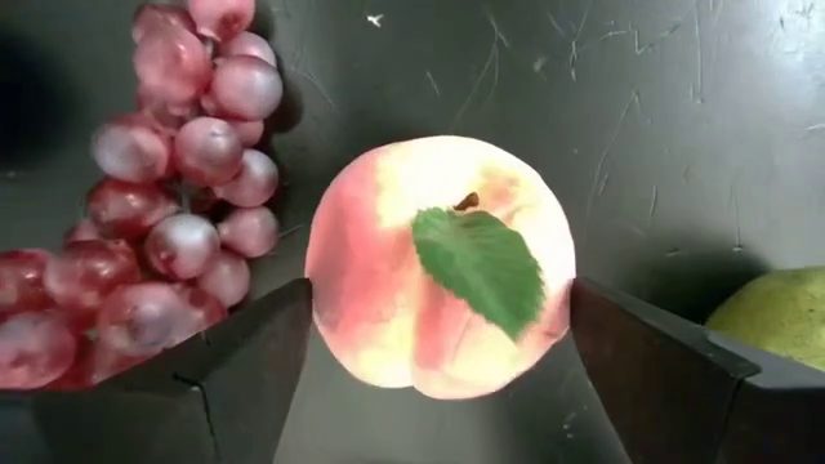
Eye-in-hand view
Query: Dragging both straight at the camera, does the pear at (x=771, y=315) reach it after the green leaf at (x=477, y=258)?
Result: yes
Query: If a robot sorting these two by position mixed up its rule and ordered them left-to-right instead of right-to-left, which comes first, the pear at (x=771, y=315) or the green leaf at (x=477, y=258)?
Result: the green leaf
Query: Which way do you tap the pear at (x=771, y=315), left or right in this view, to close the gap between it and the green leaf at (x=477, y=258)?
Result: left
